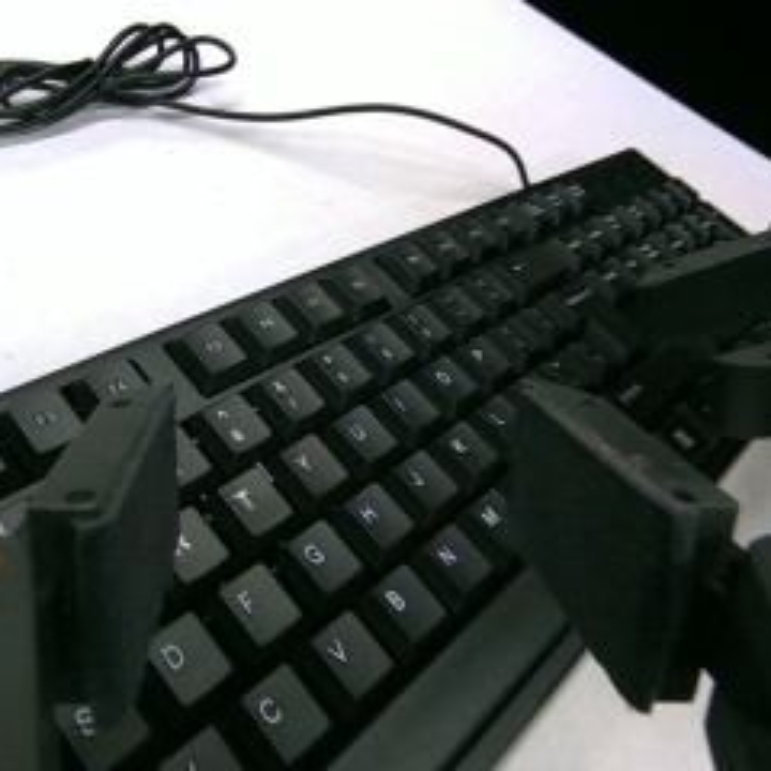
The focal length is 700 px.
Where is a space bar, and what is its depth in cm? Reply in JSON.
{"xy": [438, 714], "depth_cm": 14.1}
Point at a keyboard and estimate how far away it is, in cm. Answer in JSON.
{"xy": [367, 647], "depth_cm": 14.3}
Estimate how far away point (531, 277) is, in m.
0.247
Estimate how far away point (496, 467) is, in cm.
18.7
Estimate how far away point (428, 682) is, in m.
0.144
